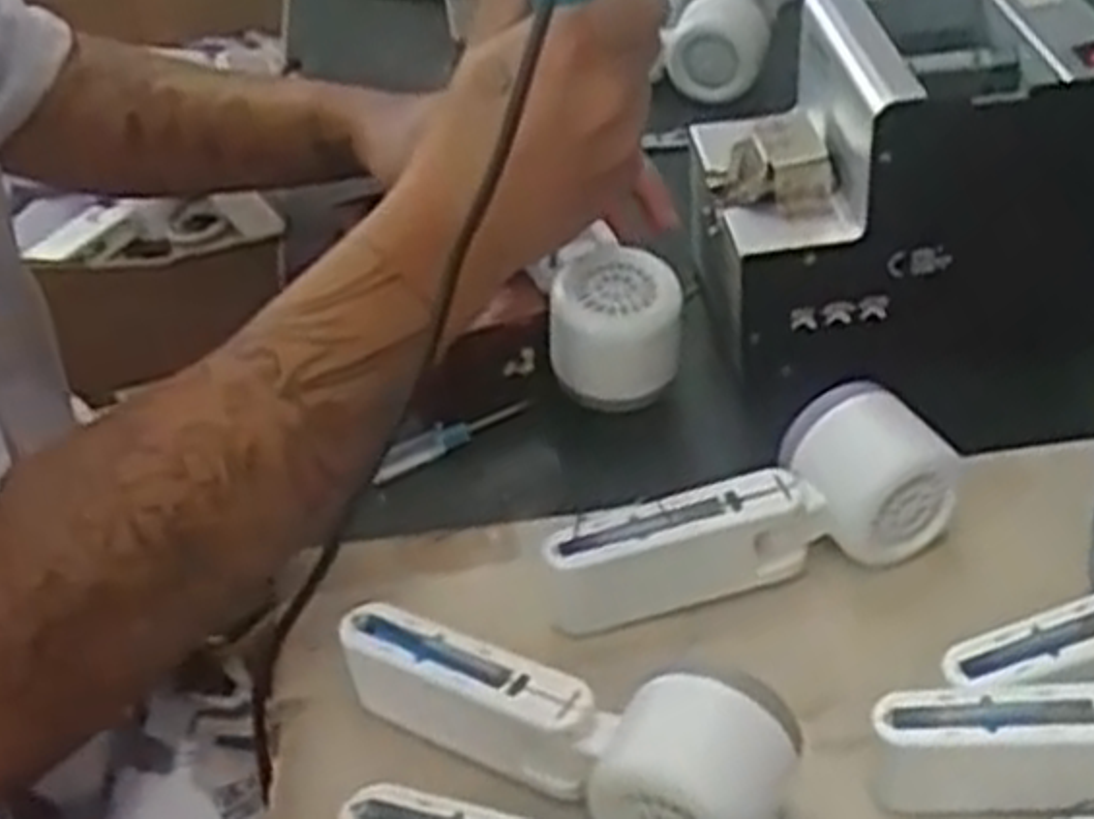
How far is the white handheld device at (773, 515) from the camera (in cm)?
57.6
